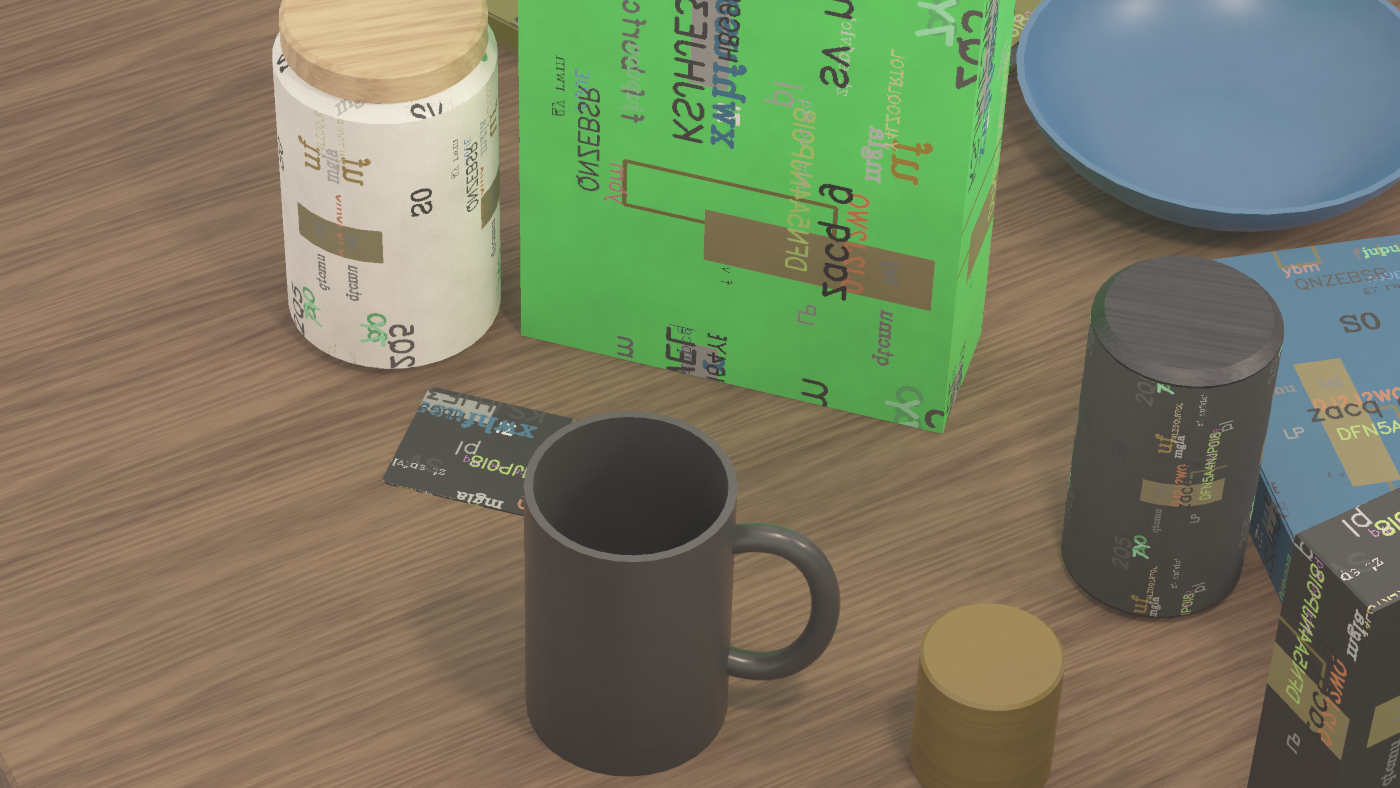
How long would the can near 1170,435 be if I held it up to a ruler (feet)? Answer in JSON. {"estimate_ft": 0.4}
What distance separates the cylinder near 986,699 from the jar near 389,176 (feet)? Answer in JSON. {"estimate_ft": 1.0}
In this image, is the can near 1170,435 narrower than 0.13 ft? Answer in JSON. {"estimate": false}
